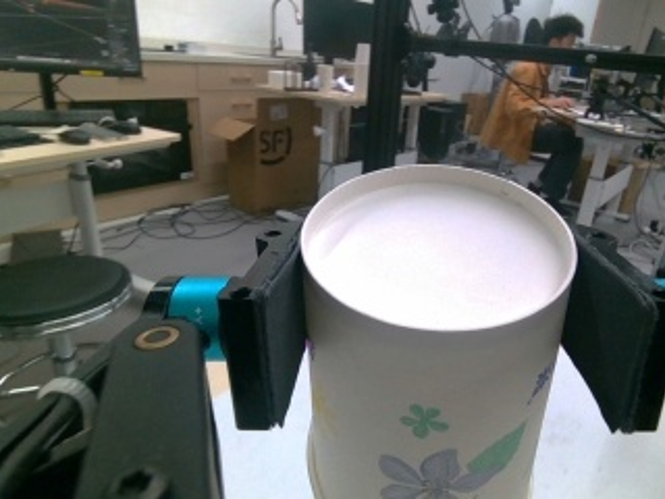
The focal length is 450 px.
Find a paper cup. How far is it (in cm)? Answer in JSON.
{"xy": [441, 254], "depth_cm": 9.6}
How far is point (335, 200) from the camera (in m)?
0.108
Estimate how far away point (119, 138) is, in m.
1.352
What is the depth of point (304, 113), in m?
2.516
